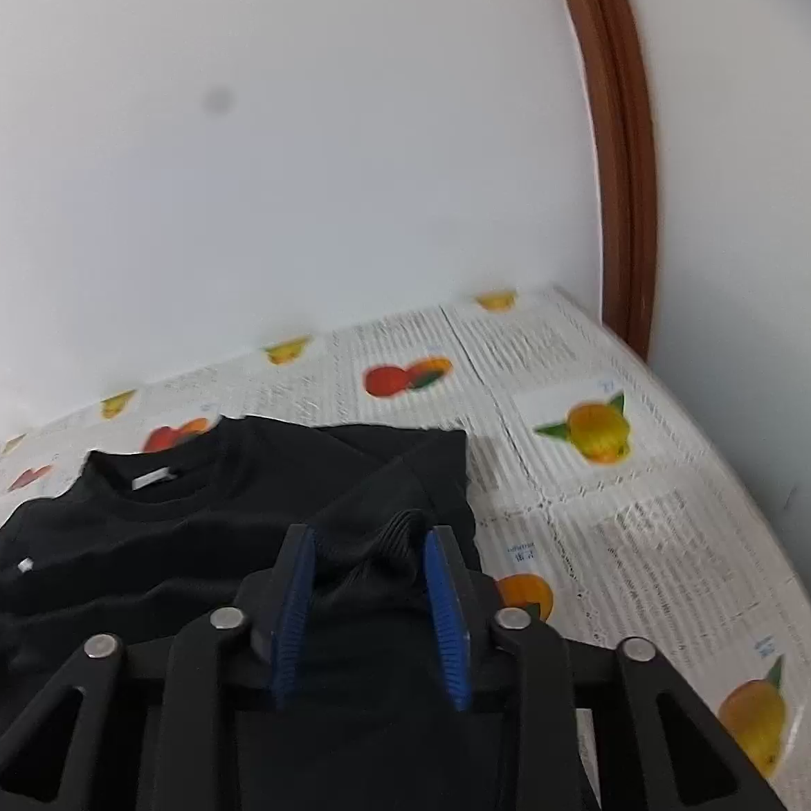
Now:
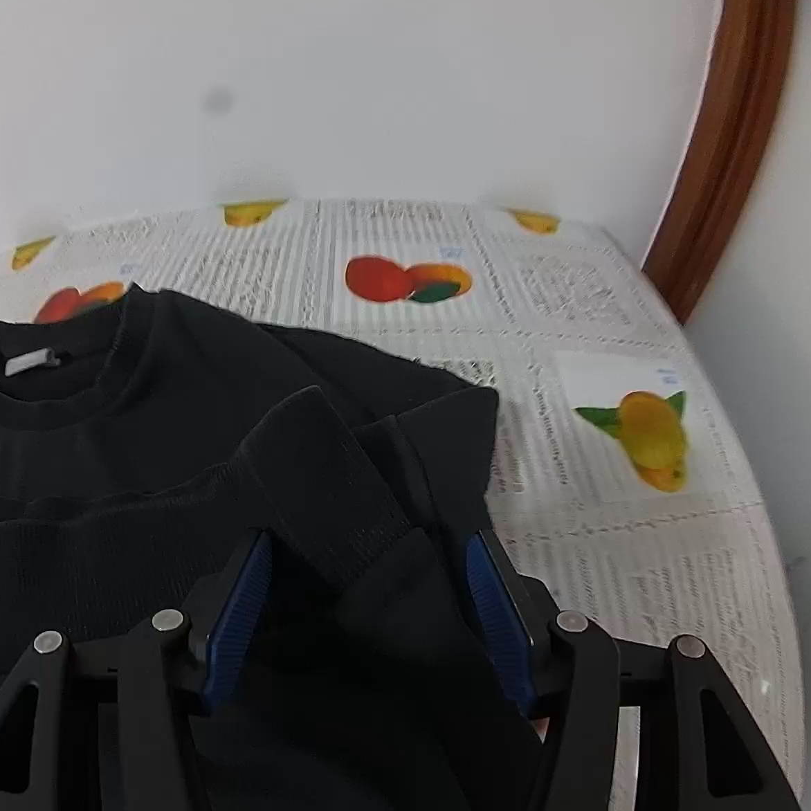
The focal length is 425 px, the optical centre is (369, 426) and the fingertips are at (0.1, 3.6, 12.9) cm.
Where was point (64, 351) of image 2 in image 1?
[177, 468]
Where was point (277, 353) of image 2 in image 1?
[331, 444]
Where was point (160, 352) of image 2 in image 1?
[252, 456]
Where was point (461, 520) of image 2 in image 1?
[452, 515]
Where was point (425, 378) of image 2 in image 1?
[422, 434]
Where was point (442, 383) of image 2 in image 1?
[432, 435]
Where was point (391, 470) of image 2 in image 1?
[402, 484]
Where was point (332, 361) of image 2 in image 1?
[363, 439]
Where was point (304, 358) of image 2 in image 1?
[348, 443]
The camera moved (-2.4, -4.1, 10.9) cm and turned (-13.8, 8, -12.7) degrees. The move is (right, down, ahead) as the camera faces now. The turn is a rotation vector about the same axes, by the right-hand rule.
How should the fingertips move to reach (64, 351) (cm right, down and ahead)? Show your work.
In image 1: (177, 468)
Lens distortion: too large to triangulate
Estimated depth: about 20.1 cm
Right of the camera: about -18.1 cm
Down from the camera: about -4.4 cm
From the fingertips = (right, down, depth) - fingertips = (-18.1, -4.4, 20.1) - (0.1, 3.6, 12.9) = (-18.2, -8.0, 7.2) cm
Would the fingertips close on that exact spot? no
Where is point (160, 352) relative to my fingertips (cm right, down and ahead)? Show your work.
In image 1: (252, 456)
Lens distortion: too large to triangulate
Estimated depth: about 18.9 cm
Right of the camera: about -10.3 cm
Down from the camera: about -3.6 cm
From the fingertips = (right, down, depth) - fingertips = (-10.3, -3.6, 18.9) - (0.1, 3.6, 12.9) = (-10.4, -7.2, 6.0) cm
Would the fingertips close on that exact spot? no
